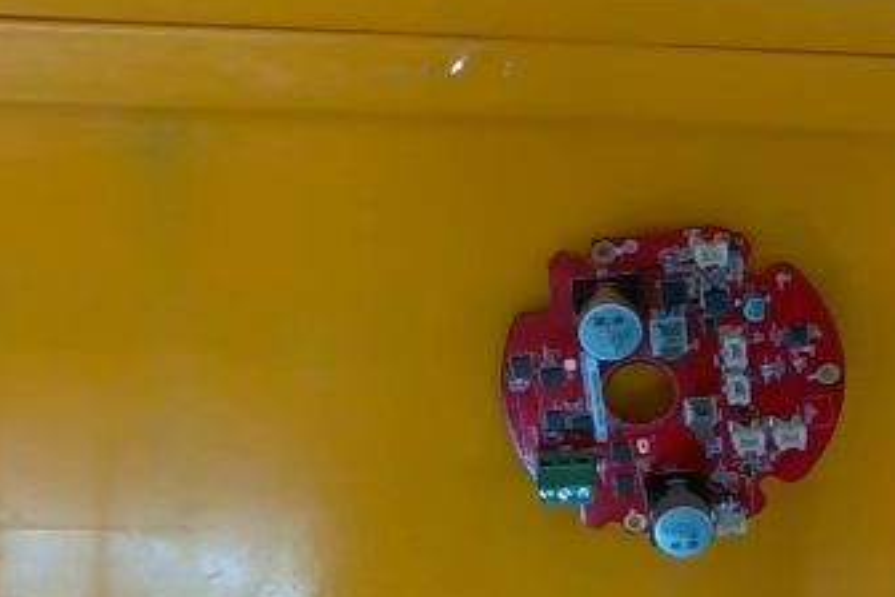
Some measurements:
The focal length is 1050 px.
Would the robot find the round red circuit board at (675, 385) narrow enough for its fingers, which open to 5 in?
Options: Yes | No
Yes
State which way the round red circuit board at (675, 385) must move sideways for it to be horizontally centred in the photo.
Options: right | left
left
